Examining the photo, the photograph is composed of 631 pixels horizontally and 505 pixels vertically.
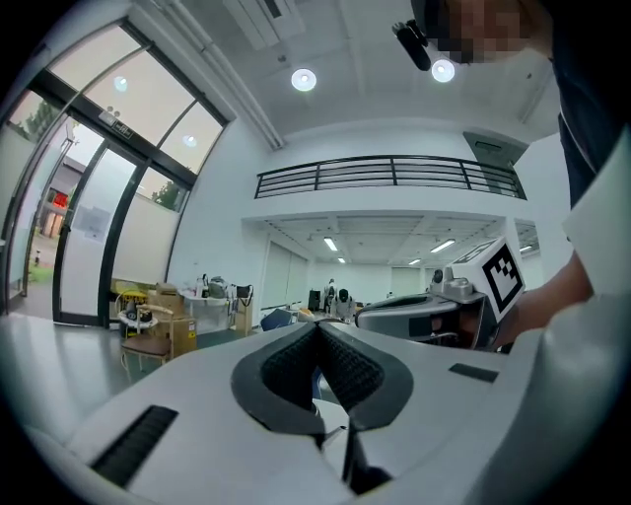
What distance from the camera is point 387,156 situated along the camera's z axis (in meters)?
2.81

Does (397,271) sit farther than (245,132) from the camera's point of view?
Yes

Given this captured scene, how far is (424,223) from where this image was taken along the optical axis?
3028 mm

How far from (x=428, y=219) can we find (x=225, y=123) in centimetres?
546.6

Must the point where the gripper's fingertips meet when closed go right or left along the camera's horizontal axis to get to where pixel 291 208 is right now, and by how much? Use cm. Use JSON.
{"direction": "left", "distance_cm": 53.4}

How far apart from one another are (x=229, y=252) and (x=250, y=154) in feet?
8.88

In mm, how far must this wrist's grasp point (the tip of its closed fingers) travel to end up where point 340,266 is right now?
7190

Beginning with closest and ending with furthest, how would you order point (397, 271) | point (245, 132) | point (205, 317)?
1. point (205, 317)
2. point (245, 132)
3. point (397, 271)

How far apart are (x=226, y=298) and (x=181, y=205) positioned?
199.1 cm

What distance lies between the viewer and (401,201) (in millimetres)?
2396

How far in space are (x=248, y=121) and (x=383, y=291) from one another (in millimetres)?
8000

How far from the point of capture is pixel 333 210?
274.5cm

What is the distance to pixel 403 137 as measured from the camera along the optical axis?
9.459 ft

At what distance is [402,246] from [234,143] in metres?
5.89

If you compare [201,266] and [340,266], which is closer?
[201,266]

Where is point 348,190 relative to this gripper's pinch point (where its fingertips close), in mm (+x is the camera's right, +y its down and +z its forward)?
(614, -1207, 2626)

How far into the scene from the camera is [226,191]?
9.667ft

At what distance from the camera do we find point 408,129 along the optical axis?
113.85 inches

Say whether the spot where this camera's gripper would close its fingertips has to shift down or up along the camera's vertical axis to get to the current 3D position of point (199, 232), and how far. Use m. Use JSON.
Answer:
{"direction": "up", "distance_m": 0.402}

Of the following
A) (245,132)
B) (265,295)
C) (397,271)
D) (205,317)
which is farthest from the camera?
(397,271)

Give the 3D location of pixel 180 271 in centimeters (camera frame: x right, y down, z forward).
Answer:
(-240.4, 38.2, 209.1)

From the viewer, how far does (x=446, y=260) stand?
5805mm

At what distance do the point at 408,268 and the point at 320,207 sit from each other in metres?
5.88

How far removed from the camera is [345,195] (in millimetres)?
2732

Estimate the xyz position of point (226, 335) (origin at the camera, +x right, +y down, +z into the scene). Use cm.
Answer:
(-178.8, 170.2, 245.1)

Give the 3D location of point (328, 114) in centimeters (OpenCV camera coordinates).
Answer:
(34.3, -376.1, 327.7)

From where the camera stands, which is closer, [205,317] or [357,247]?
[205,317]
